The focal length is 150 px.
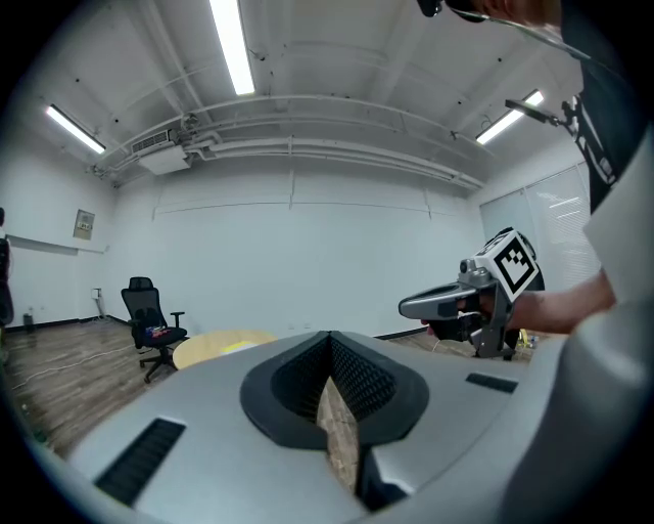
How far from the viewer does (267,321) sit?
198.9cm

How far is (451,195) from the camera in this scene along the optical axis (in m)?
2.762

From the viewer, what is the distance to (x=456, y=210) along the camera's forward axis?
2738mm

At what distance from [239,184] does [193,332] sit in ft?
7.921

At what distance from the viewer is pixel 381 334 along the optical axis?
2.207 meters

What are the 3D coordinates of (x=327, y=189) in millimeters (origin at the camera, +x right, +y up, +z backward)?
(0, 1101, -2308)

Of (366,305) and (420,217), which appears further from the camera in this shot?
(420,217)

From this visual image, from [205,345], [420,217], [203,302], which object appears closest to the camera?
[205,345]

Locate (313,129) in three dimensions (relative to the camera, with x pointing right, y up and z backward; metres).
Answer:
(-0.239, 2.177, -2.124)

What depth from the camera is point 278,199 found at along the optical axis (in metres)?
2.177

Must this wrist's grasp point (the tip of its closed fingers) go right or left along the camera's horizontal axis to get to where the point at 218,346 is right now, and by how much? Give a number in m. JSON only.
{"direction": "left", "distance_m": 0.601}

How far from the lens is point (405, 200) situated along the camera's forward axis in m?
2.517

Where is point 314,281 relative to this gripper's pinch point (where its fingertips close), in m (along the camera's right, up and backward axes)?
(-0.194, -0.260, -2.026)

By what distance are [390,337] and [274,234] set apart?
93.64 inches

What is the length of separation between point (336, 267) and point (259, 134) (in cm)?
250.0

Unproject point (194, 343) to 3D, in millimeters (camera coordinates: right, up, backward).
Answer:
(-747, -472, -644)

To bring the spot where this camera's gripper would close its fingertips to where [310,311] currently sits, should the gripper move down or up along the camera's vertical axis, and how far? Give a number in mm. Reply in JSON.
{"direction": "down", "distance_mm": 676}

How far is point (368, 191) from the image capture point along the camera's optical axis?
2414 mm

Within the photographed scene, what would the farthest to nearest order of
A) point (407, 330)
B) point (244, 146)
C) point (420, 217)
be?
point (420, 217), point (407, 330), point (244, 146)

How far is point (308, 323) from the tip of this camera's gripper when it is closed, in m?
2.152

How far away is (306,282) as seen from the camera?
6.946 feet

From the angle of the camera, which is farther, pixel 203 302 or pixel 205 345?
pixel 203 302

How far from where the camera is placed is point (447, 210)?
2.682 meters

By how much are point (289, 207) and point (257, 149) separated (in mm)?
938

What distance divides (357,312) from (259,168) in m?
2.751

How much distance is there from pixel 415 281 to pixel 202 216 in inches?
141.74

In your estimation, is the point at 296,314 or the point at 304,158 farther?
the point at 304,158
